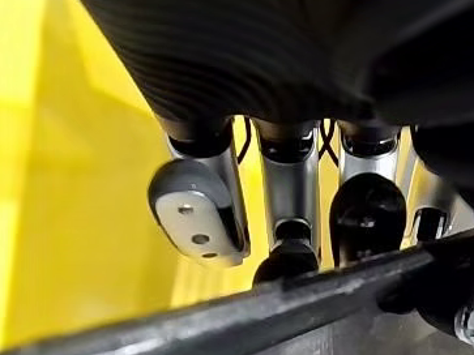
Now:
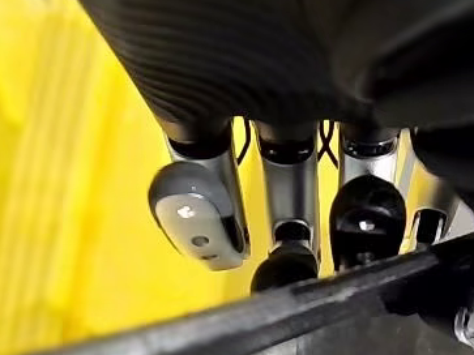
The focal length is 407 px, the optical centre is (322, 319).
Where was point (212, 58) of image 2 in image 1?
on the gripper
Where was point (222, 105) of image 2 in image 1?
on the gripper
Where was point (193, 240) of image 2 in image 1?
on the gripper
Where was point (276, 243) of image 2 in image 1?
on the gripper
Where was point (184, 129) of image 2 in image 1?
on the gripper
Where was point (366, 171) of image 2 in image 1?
on the gripper
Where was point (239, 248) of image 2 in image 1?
on the gripper
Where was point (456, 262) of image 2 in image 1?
on the gripper
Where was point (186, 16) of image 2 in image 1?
on the gripper
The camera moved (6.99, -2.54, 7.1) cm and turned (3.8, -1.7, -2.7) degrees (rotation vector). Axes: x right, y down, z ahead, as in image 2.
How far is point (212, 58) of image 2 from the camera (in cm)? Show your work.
In image 1: it moves with the camera, so can't triangulate
Estimated depth ~ 7.1 cm
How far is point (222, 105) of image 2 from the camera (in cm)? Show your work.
In image 1: it moves with the camera, so can't triangulate
Estimated depth ~ 8.6 cm
